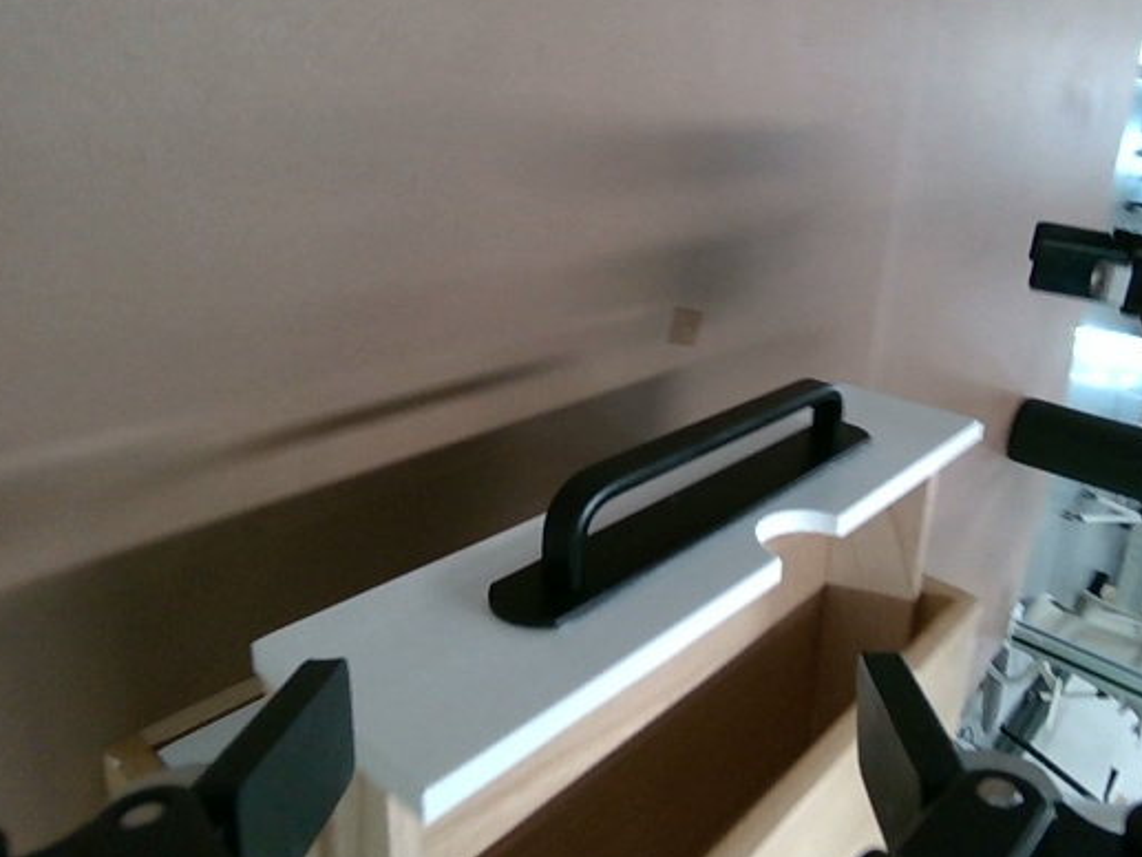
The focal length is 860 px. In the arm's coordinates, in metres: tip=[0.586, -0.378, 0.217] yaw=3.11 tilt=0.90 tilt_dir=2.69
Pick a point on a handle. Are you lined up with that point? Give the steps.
Handle: pixel (677, 493)
Going straight down, the gripper lands at: (146, 365)
Gap right in the image ≈ 0.127 m
Gap up in the image ≈ -0.062 m
Image right, in the arm's axes = (cos(yaw), sin(yaw)) = (cos(3.11), sin(3.11)) = (-1.000, 0.032)
Image up, in the arm's axes = (-sin(yaw), cos(yaw)) = (-0.032, -1.000)
Move = gap right * image right + gap up * image up = 0.127 * (-1.000, 0.032) + (-0.062) * (-0.032, -1.000) = (-0.125, 0.066) m
Goal = tip + move = (0.586, -0.378) + (-0.125, 0.066) = (0.461, -0.312) m
Distance to move = sqrt((-0.125)^2 + 0.066^2) = 0.141 m
Lined up (within 0.02 m)? 0.141 >= 0.02, so no
